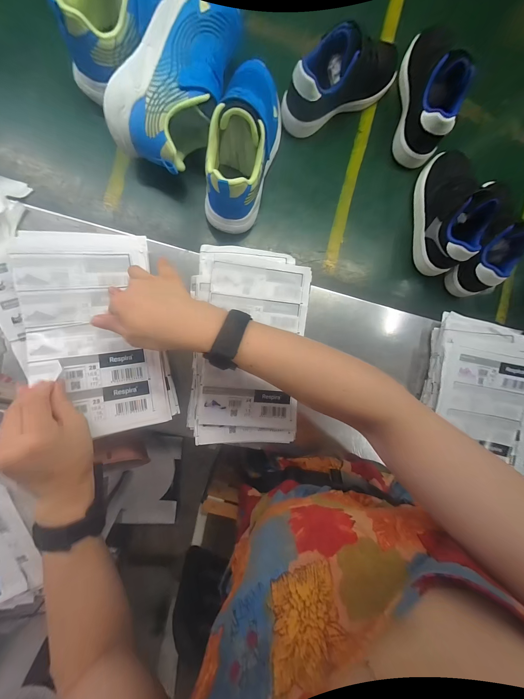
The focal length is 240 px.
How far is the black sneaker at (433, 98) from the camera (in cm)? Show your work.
Edge pixels: (449, 33), (396, 162)
Actual span parallel to the image plane: about 21.7 cm
Span in pixels = sqrt((449 - 396)^2 + (162 - 33)^2) = 139 px
Depth = focal length * actual span / span in pixels = 240 * 21.7 / 139 = 37.5 cm
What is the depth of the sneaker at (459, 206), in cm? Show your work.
Edge pixels: (446, 151), (445, 273)
Actual span parallel to the image plane: about 19.1 cm
Span in pixels = sqrt((446 - 445)^2 + (273 - 151)^2) = 122 px
Depth = focal length * actual span / span in pixels = 240 * 19.1 / 122 = 37.6 cm
